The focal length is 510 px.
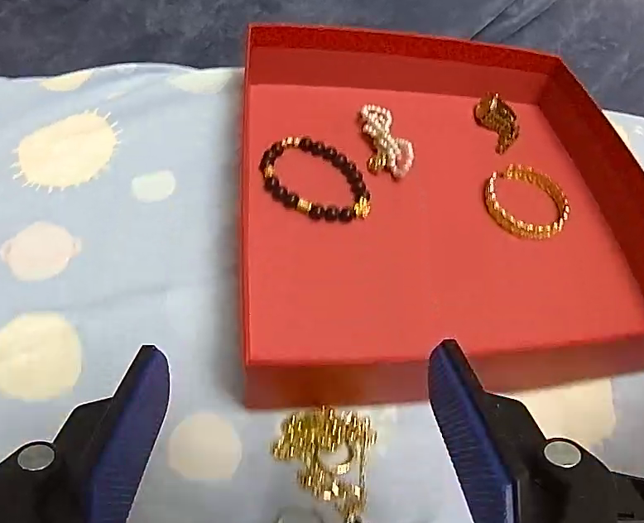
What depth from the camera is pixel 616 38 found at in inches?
29.90

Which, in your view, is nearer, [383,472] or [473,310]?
[383,472]

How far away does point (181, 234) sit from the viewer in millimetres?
254

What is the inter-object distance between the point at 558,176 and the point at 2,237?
348 millimetres

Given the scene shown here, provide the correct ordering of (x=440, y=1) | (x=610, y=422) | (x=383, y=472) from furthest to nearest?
(x=440, y=1), (x=610, y=422), (x=383, y=472)

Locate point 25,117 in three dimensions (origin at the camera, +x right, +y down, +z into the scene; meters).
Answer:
(-0.194, -0.092, 0.286)

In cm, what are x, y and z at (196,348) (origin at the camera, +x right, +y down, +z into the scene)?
(-5.5, 3.9, 21.9)

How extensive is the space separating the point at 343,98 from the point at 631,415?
0.897ft

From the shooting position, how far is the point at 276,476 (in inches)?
7.49

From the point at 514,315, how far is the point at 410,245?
6.8cm

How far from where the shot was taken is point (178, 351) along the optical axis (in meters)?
0.216

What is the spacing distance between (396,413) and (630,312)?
0.524 ft

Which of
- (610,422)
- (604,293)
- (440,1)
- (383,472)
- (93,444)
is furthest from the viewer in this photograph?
(440,1)

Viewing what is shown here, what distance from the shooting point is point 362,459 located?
20.0 centimetres

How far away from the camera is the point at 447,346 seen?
0.114 meters

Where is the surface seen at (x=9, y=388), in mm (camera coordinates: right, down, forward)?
(-134, 57, 188)

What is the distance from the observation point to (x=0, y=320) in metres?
0.206

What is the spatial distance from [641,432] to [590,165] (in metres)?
0.184

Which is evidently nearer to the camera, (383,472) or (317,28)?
(383,472)

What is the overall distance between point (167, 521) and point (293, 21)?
0.696m

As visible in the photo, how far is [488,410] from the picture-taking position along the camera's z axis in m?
0.092

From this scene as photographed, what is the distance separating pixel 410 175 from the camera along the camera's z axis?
308 millimetres

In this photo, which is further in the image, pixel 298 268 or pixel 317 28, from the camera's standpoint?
pixel 317 28
